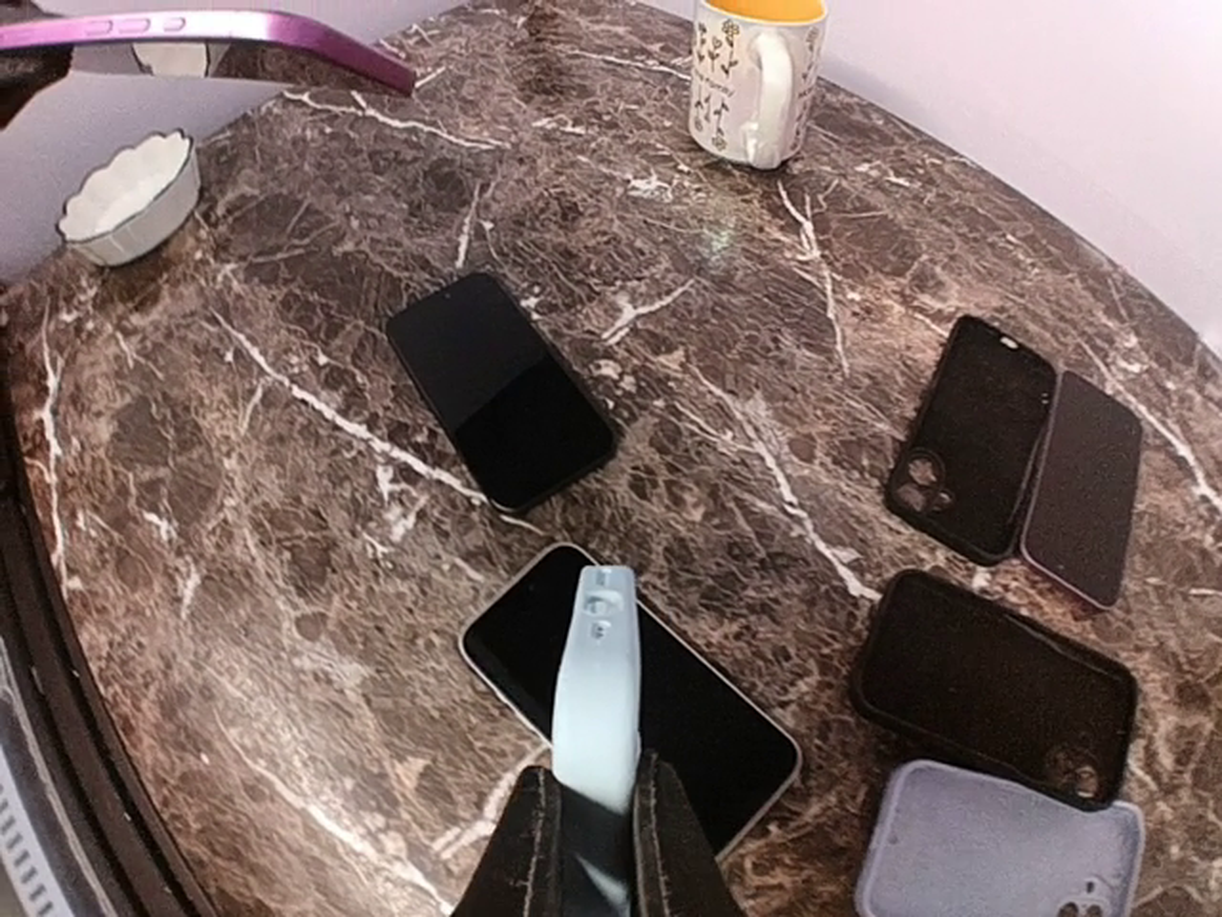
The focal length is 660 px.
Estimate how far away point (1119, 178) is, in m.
0.365
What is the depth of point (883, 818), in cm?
23.1
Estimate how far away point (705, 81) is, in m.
0.383
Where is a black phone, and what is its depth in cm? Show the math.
Location: (516, 411)
Edge pixels: (442, 425), (557, 352)
Size in the image = sqrt((557 - 442)^2 + (425 - 352)^2) = 136 px
Actual size ≈ 7.2 cm
Distance = focal length * actual size / size in the image = 660 * 7.2 / 136 = 34.9 cm
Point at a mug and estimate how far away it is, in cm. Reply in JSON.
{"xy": [757, 48], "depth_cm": 33.7}
